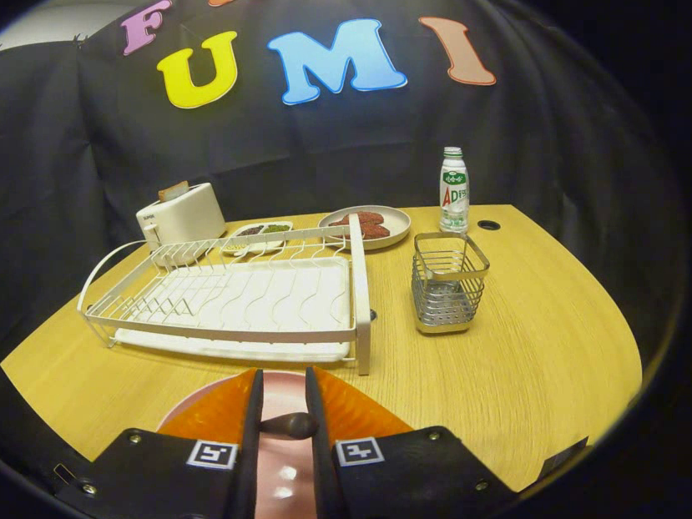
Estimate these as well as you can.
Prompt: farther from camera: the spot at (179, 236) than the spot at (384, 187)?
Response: No.

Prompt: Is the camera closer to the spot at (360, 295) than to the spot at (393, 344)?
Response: Yes.

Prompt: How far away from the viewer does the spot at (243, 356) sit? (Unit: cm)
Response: 27.1 cm.

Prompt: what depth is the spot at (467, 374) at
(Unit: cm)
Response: 23.2 cm.

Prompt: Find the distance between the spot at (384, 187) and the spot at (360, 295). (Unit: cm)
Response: 58.8 cm.

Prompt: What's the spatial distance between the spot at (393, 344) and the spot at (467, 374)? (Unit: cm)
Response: 9.5 cm.

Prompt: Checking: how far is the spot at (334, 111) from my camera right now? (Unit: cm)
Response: 64.4 cm.

